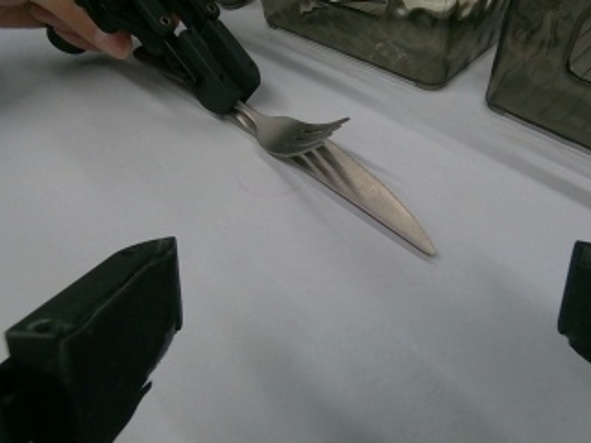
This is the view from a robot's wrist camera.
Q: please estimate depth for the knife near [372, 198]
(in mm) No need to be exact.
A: About 175 millimetres
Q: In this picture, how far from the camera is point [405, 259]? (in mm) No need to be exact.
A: About 154 millimetres
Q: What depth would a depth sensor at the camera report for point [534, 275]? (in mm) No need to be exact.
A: About 140 millimetres
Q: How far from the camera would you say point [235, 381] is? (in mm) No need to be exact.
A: About 136 millimetres
